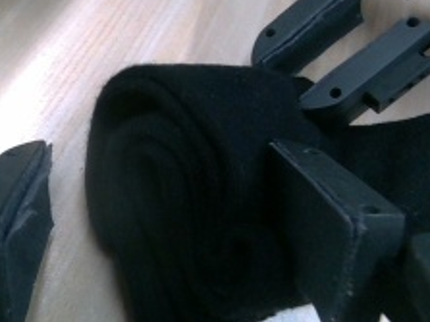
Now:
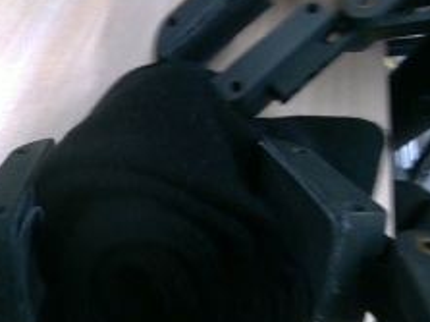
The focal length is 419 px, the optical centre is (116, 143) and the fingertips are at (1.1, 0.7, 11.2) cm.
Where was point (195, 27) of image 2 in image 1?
[292, 39]
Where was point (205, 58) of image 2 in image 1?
[296, 69]
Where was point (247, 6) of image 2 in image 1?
[341, 21]
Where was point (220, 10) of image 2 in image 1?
[316, 23]
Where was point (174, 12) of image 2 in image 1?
[273, 24]
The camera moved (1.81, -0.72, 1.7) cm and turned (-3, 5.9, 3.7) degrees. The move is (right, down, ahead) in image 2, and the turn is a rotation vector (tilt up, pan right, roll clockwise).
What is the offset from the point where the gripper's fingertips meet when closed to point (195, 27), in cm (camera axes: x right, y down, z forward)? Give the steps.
In image 1: (292, 39)
Lens distortion: small
Without the rotation = (292, 39) rotated by (3, -5.9, -3.7) degrees = (238, 10)
Parallax in x = 238 − 195 = 43 px
Pixels from centre = 238 − 116 = 122 px
Depth = (focal length × move right − pixels from centre × move ahead) / parallax = (419 × 1.81 − 122 × 1.7) / 43 = (758.39 − 207.4) / 43 = 550.99 / 43 = 12.8 cm
Right of the camera = (x − centre x) × depth / focal length = (195 − 116) × 12.8 / 419 = 2.4 cm
Down from the camera = (y − centre y) × depth / focal length = (27 − 143) × 12.8 / 419 = -3.5 cm
Offset = (right, down, depth) − fingertips = (2.4, -3.5, 12.8) − (1.1, 0.7, 11.2) = (1.3, -4.2, 1.6) cm
Between the fingers? no
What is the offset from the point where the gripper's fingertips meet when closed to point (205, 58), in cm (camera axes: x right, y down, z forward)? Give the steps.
In image 1: (296, 69)
Lens distortion: small
Without the rotation = (296, 69) rotated by (3, -5.9, -3.7) degrees = (243, 39)
Parallax in x = 243 − 205 = 38 px
Pixels from centre = 243 − 116 = 127 px
Depth = (focal length × move right − pixels from centre × move ahead) / parallax = (419 × 1.81 − 127 × 1.7) / 38 = (758.39 − 215.9) / 38 = 542.49 / 38 = 14.3 cm
Right of the camera = (x − centre x) × depth / focal length = (205 − 116) × 14.3 / 419 = 3.0 cm
Down from the camera = (y − centre y) × depth / focal length = (58 − 143) × 14.3 / 419 = -2.9 cm
Offset = (right, down, depth) − fingertips = (3.0, -2.9, 14.3) − (1.1, 0.7, 11.2) = (1.9, -3.6, 3.1) cm
Between the fingers? no
